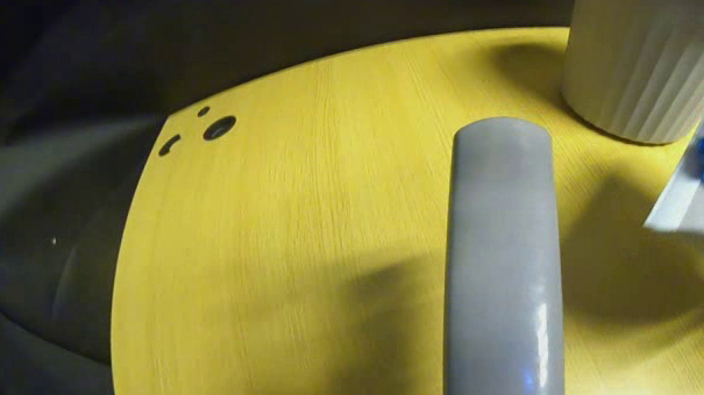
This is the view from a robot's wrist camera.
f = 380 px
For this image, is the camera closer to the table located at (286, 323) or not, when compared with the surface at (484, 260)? no
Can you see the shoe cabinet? no
